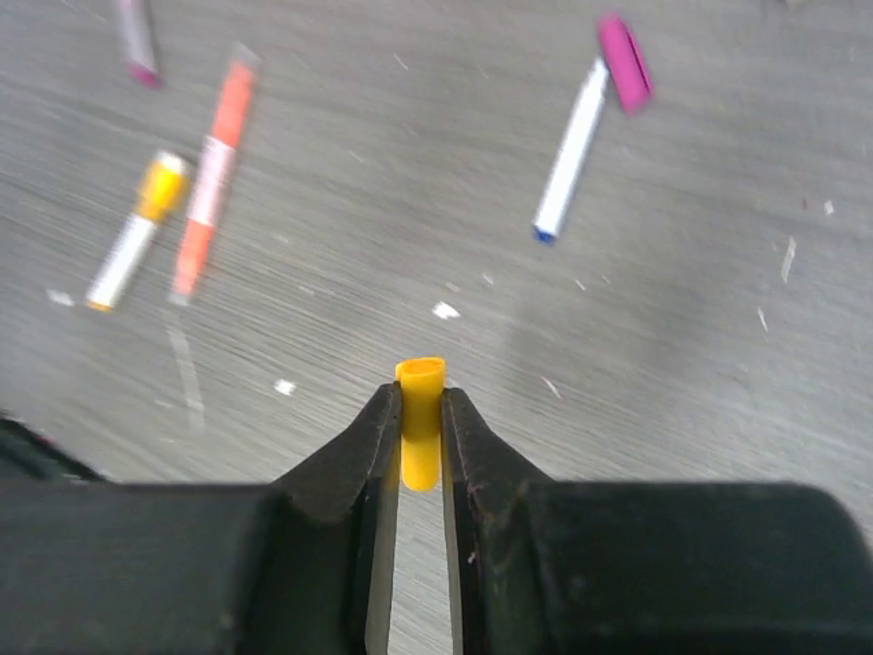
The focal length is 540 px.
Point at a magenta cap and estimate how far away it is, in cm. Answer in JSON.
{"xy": [622, 55], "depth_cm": 23.5}
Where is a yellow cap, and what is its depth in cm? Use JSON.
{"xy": [419, 375], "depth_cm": 13.5}
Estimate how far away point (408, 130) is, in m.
0.28
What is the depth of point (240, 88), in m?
0.31
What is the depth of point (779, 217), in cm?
22.6
